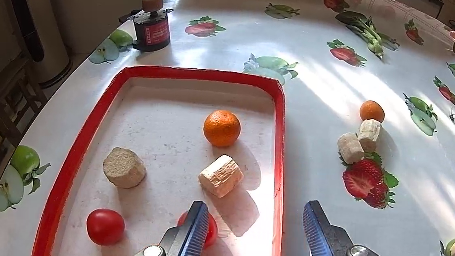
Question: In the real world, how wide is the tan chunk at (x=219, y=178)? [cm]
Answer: approximately 3 cm

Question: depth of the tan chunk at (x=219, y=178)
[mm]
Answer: approximately 190 mm

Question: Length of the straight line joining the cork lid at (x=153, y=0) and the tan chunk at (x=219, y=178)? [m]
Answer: approximately 0.28 m

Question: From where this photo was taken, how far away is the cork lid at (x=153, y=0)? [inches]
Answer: approximately 11 in

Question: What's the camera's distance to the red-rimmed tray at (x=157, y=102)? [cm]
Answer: approximately 27 cm

